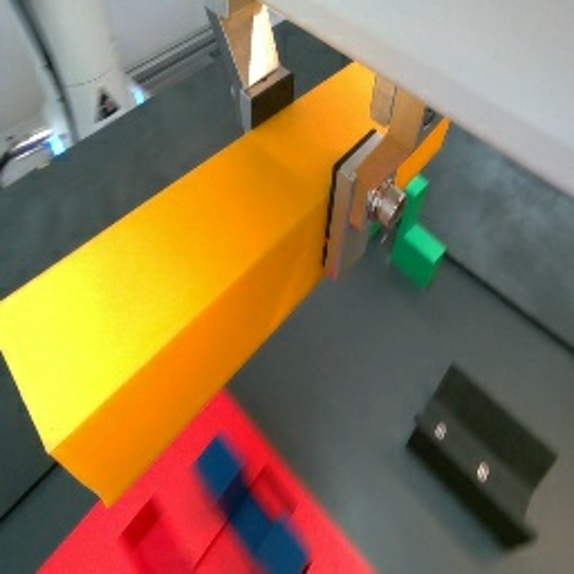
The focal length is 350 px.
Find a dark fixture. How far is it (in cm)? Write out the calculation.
Location: (480, 460)
Edges: (453, 490), (518, 425)
Span in pixels = √((518 − 453)² + (490 − 425)²) = 92 px
True span ≈ 9.1 cm
Distance = focal length × true span / span in pixels = 350 × 9.1 / 92 = 34.6 cm
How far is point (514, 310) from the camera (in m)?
0.486
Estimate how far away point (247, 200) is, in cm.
12.8
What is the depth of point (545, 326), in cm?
46.5
